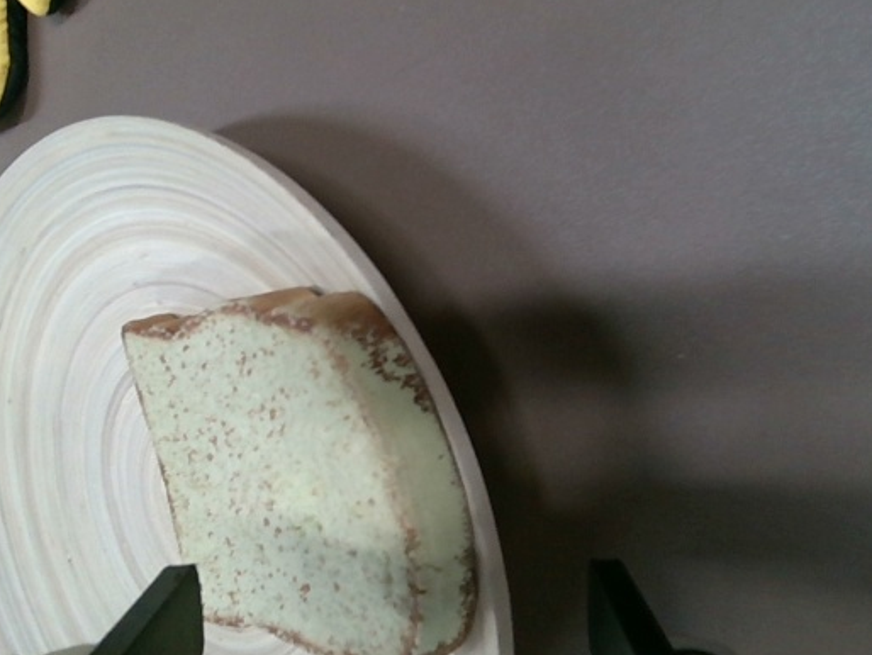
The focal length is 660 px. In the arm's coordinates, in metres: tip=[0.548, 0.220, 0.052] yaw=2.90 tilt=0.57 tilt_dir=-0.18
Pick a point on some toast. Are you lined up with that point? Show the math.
Toast: pixel (299, 479)
Where the gripper would land: (396, 573)
Gap right in the picture ≈ -0.035 m
Gap up in the picture ≈ 0.017 m
Picture right, in the arm's axes = (cos(yaw), sin(yaw)) = (cos(2.90), sin(2.90)) = (-0.971, 0.239)
Picture up, in the arm's axes = (-sin(yaw), cos(yaw)) = (-0.239, -0.971)
Move = gap right · picture right + gap up · picture up = -0.035 · (-0.971, 0.239) + 0.017 · (-0.239, -0.971) = (0.030, -0.025) m
New position = tip + move = (0.548, 0.220) + (0.030, -0.025) = (0.578, 0.195) m
Distance to move = √(0.030² + (-0.025)²) = 0.039 m
Lined up (within 0.02 m)? 0.039 ≥ 0.02, so no
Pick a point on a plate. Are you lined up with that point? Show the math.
Plate: pixel (44, 435)
Where the gripper would land: (396, 573)
Gap right in the picture ≈ -0.211 m
Gap up in the picture ≈ -0.004 m
Picture right, in the arm's axes = (cos(yaw), sin(yaw)) = (cos(2.90), sin(2.90)) = (-0.971, 0.239)
Picture up, in the arm's axes = (-sin(yaw), cos(yaw)) = (-0.239, -0.971)
Move = gap right · picture right + gap up · picture up = -0.211 · (-0.971, 0.239) + (-0.004) · (-0.239, -0.971) = (0.206, -0.047) m
New position = tip + move = (0.548, 0.220) + (0.206, -0.047) = (0.754, 0.173) m
Distance to move = √(0.206² + (-0.047)²) = 0.211 m
Lined up (within 0.02 m)? 0.211 ≥ 0.02, so no
